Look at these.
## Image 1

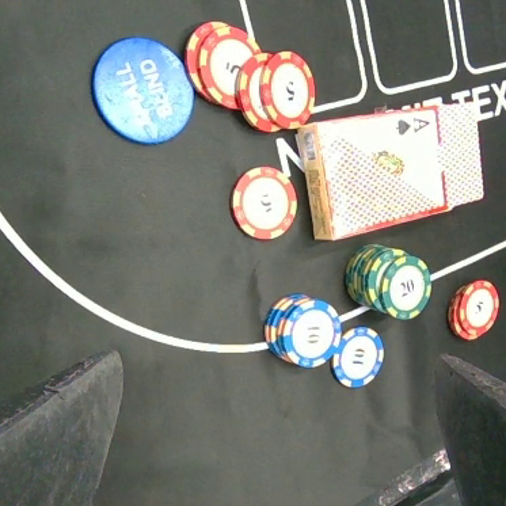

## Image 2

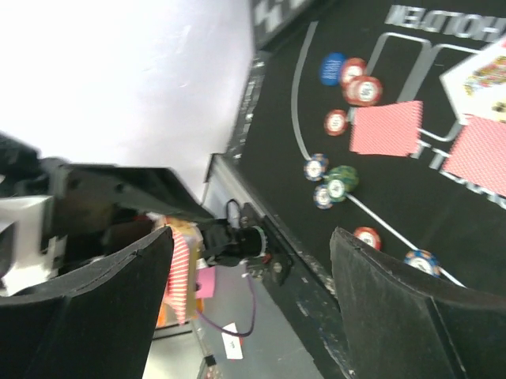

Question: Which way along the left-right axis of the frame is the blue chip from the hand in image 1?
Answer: Right

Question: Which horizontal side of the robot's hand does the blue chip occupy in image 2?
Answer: Right

